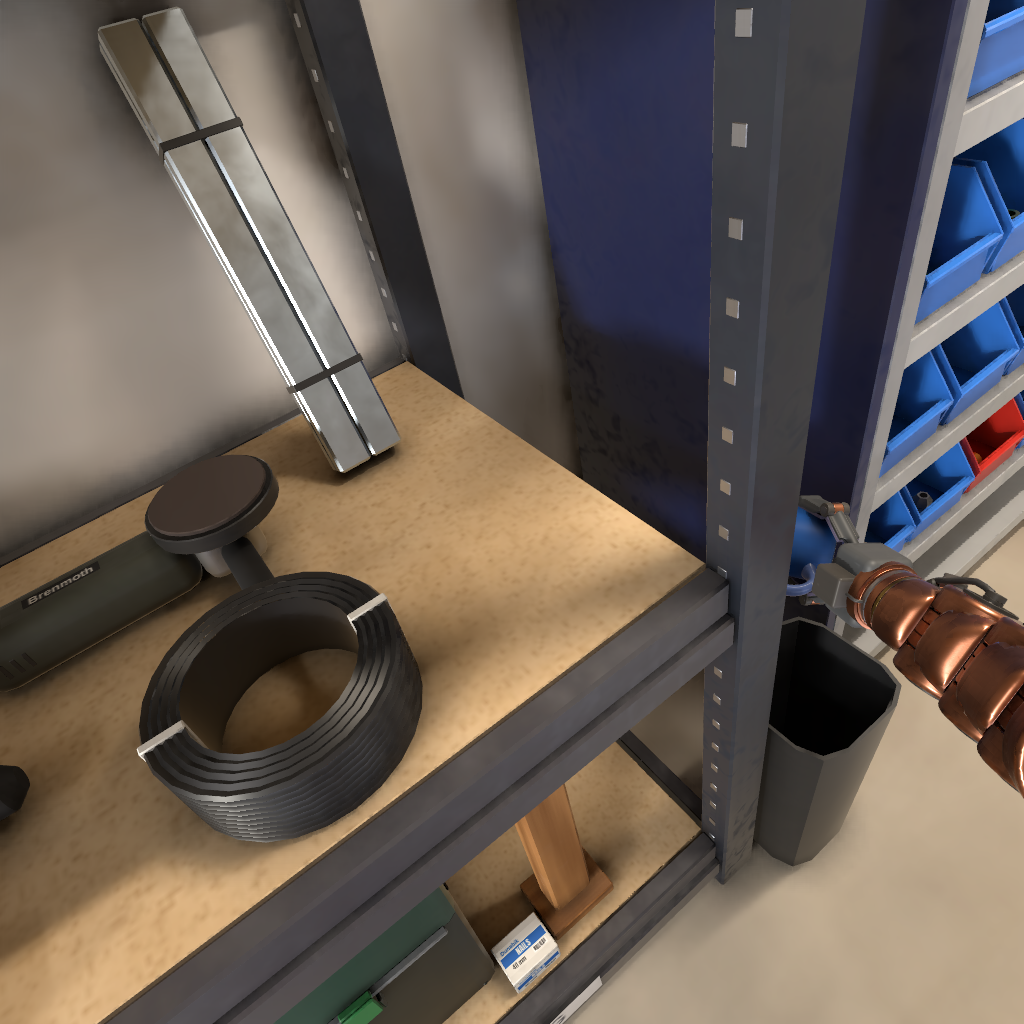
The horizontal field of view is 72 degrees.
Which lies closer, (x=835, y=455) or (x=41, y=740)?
(x=41, y=740)

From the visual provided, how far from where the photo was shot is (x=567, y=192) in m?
0.946

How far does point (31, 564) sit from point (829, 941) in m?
1.137

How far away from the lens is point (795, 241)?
404 millimetres

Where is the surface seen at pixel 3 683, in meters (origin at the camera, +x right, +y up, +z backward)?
(-0.455, -0.153, -0.624)

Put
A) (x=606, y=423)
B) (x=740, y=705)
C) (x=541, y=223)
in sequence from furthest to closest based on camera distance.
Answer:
(x=606, y=423), (x=541, y=223), (x=740, y=705)

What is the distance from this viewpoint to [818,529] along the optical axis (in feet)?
2.404

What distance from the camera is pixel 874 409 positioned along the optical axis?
2.408ft

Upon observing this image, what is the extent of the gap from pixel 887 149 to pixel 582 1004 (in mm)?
1035

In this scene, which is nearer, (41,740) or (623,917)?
(41,740)

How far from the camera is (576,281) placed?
103.5 cm

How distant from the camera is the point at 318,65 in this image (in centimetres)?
73.3

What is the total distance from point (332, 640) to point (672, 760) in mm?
800

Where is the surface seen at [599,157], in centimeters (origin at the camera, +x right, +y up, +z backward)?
(10.8, 43.8, -86.2)

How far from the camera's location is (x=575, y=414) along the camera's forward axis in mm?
1243

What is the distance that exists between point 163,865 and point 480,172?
87.4 cm

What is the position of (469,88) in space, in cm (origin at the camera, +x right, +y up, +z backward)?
(-5.4, 54.0, -89.0)

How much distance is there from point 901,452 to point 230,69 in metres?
0.884

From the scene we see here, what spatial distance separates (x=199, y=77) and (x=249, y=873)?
0.700 m

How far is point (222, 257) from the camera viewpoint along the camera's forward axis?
69.7cm

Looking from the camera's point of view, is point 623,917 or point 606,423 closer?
point 623,917

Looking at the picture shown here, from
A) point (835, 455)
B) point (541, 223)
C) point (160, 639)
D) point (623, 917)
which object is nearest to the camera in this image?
point (160, 639)

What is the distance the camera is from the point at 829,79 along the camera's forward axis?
0.357m
